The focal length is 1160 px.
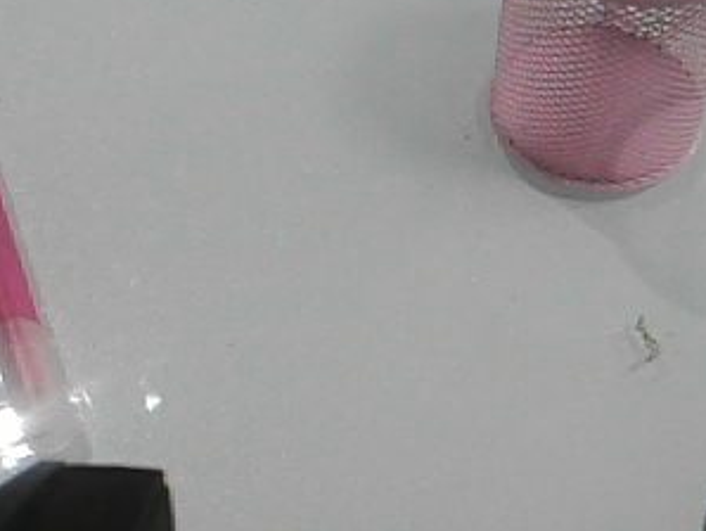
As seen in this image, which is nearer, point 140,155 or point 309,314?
point 309,314

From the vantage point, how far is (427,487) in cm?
35.7

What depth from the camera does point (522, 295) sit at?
0.394 meters

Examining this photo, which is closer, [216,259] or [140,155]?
[216,259]

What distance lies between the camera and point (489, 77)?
45.0 centimetres

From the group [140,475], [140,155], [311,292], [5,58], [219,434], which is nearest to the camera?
[140,475]

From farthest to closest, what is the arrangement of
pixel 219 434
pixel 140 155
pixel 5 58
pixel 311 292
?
1. pixel 5 58
2. pixel 140 155
3. pixel 311 292
4. pixel 219 434

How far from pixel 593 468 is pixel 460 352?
0.192 ft

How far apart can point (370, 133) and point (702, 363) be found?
14.9 centimetres

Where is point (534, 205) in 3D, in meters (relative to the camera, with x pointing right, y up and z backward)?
(0.065, 0.022, -0.415)

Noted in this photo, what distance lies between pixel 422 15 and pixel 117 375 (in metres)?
0.192

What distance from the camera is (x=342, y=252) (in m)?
0.408

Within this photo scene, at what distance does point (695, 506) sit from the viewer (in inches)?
13.74

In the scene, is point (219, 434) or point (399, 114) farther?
point (399, 114)

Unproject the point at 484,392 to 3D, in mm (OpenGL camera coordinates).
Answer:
(43, -41, -374)

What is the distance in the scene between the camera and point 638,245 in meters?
0.403

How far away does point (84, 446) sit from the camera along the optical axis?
37.1 cm

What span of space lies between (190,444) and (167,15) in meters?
0.191

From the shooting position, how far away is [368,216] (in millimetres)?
416

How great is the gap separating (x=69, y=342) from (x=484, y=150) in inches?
6.36

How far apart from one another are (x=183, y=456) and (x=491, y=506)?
0.318ft

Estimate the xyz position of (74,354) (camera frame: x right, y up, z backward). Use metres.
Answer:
(-0.090, -0.029, -0.390)

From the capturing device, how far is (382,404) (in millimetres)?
374
